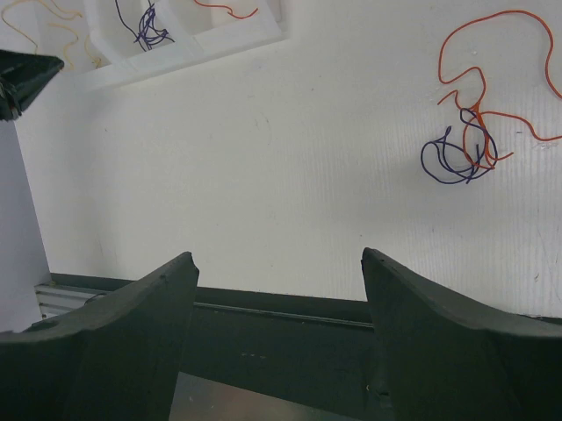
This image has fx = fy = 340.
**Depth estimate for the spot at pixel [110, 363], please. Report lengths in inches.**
approx. 3.0 in

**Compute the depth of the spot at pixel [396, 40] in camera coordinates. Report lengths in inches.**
approx. 13.5 in

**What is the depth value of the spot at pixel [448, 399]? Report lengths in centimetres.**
approx. 7.5 cm

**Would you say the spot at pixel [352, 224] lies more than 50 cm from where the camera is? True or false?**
false

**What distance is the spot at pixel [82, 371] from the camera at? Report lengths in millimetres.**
approx. 65 mm

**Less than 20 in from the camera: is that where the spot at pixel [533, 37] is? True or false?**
true

